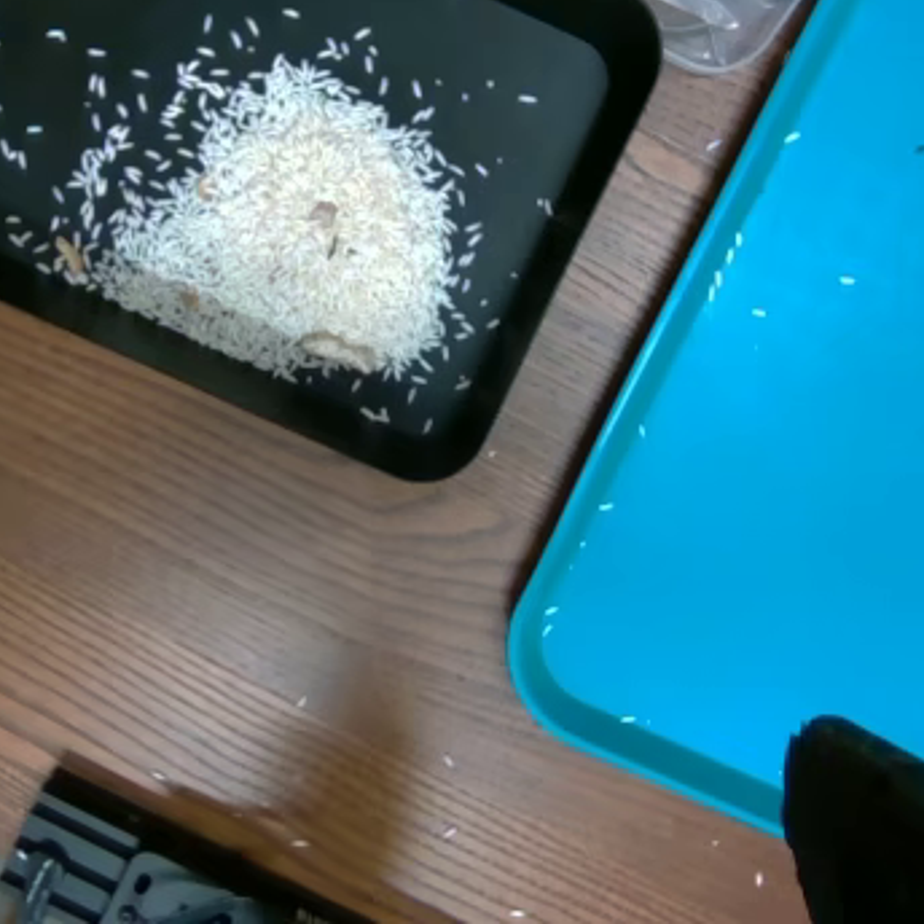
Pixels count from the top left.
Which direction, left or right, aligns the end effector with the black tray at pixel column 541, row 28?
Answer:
Right.
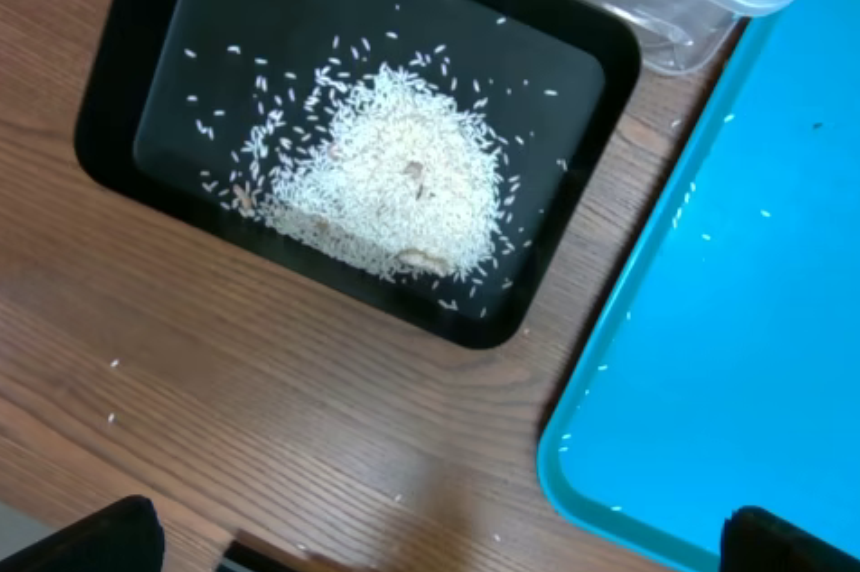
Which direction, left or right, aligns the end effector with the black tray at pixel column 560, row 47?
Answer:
Right.
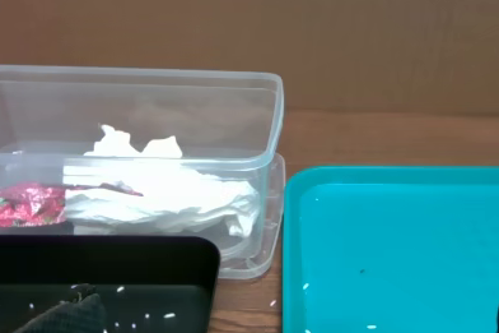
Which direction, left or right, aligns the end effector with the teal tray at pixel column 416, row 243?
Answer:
Right.
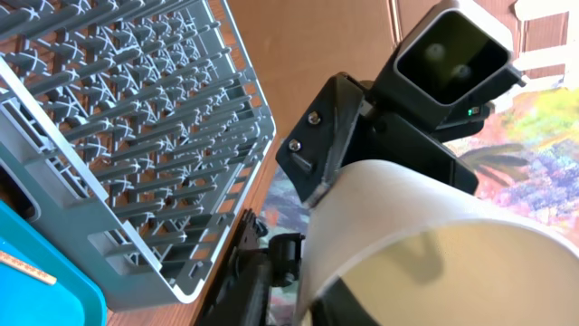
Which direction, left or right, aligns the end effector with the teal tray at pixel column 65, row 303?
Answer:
Left.
